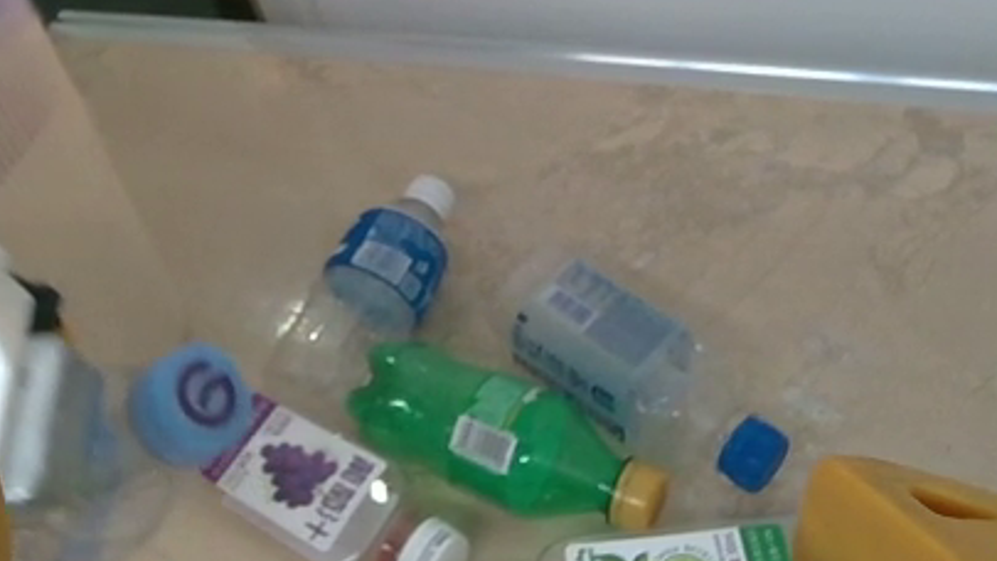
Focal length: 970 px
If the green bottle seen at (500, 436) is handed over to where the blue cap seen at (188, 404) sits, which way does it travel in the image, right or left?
left
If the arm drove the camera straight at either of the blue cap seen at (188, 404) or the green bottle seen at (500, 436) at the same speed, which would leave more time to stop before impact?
the green bottle
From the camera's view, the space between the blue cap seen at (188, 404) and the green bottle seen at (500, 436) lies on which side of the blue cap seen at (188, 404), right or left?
right
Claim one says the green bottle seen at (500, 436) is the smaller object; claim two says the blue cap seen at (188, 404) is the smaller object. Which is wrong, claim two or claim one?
claim one
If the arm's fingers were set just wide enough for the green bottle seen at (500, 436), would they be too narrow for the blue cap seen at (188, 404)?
no
